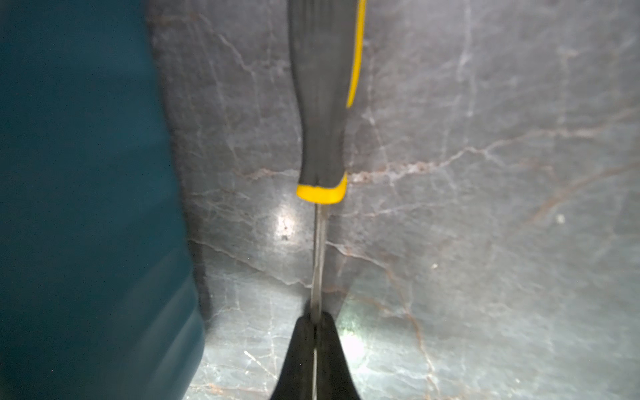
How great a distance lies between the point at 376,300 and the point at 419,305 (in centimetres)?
1.6

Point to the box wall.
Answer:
(87, 174)

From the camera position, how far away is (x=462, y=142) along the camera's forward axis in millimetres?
61

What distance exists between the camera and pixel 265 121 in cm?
6.8

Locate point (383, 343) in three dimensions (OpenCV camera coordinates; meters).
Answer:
(0.030, 0.057, 0.095)

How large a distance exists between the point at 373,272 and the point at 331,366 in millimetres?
31

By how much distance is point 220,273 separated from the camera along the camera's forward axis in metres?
0.096

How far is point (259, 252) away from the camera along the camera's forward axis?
0.088 metres

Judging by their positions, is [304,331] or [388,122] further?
[304,331]

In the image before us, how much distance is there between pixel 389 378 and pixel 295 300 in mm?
57

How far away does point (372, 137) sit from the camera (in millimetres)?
65

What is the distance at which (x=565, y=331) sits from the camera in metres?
0.077

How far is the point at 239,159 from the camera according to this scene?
7.4 cm

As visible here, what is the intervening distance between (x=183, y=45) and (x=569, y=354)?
0.522ft

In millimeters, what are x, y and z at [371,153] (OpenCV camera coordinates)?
(17, -13, 66)

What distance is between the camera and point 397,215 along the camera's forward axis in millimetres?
72

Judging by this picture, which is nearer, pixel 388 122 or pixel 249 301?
pixel 388 122
